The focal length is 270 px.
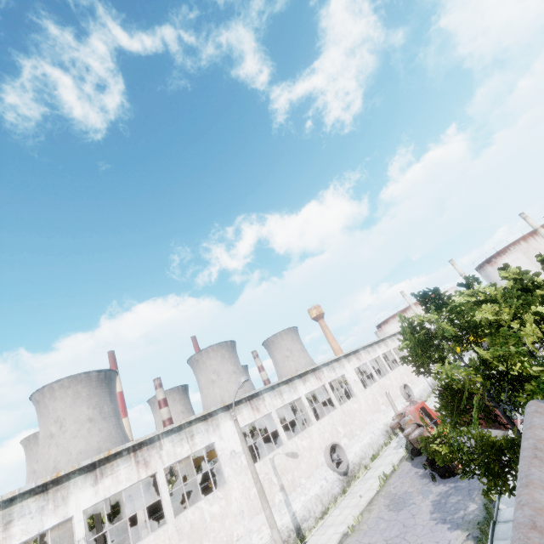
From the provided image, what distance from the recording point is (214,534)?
16.1m

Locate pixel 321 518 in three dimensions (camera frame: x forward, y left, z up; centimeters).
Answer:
(2034, -372, -1840)

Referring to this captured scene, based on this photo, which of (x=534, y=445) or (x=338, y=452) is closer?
(x=534, y=445)

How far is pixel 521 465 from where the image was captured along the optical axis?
4.84 meters

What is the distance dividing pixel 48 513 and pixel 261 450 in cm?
2796

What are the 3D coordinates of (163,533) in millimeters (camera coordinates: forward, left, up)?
(14867, 5924, -14286)

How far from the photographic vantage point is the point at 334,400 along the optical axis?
28406mm

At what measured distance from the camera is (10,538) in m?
11.9

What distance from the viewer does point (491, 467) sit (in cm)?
805

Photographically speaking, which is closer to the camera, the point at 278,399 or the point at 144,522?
the point at 144,522

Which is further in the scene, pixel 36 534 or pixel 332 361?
pixel 332 361

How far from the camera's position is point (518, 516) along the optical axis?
3811mm

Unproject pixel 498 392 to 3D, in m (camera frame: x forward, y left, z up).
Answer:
(8.10, -6.75, -3.58)

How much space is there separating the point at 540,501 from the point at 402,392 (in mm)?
37209

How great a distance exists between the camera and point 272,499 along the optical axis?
19.1 meters

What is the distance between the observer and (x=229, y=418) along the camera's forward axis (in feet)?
68.1

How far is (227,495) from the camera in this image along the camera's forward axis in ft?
57.9

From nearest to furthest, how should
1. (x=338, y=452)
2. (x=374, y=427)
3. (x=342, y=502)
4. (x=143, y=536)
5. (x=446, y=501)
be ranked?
1. (x=446, y=501)
2. (x=143, y=536)
3. (x=342, y=502)
4. (x=338, y=452)
5. (x=374, y=427)

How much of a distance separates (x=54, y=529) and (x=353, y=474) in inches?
3340

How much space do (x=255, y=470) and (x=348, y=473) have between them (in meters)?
13.6

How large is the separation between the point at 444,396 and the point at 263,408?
17.3m

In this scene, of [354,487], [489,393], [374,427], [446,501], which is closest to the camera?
[489,393]

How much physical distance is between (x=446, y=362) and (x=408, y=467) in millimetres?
18161
